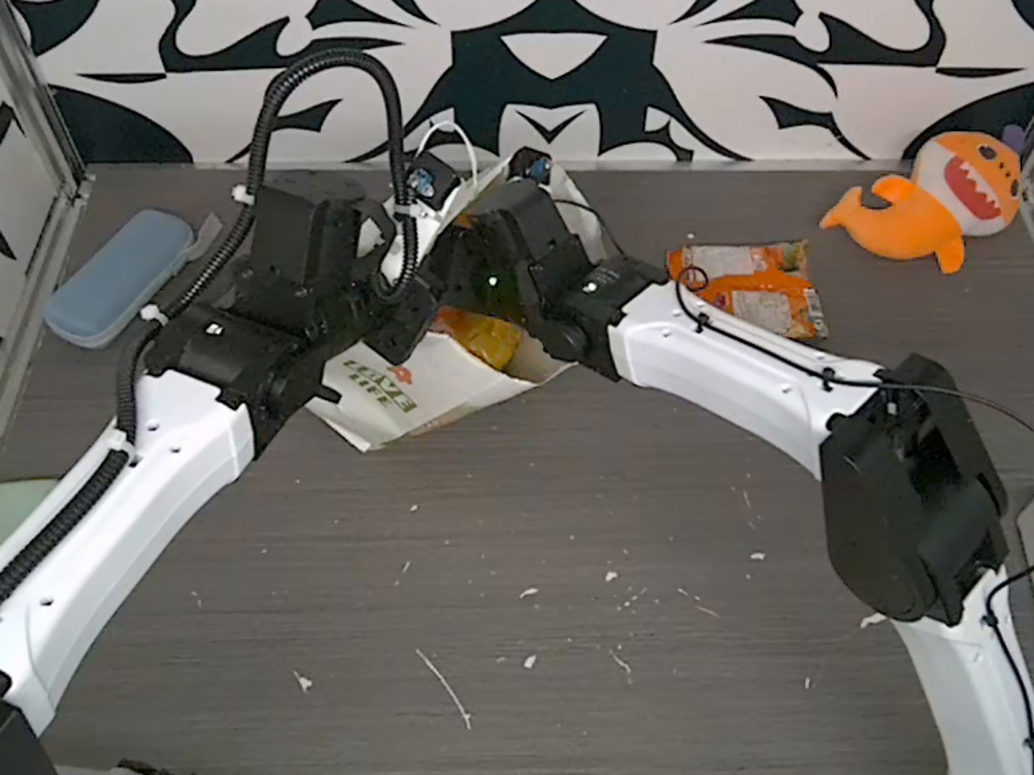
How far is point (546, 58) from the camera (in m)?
1.168
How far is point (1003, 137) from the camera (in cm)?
116.7
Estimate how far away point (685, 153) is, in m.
1.271
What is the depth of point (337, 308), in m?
0.653
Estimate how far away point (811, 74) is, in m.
1.186
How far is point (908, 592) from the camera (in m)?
0.560
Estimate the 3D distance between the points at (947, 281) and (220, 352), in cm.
85.6
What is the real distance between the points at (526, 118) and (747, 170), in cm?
28.7
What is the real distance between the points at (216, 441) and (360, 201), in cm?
17.2
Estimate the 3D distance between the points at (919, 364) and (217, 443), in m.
0.393
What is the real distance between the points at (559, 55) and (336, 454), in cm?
51.5
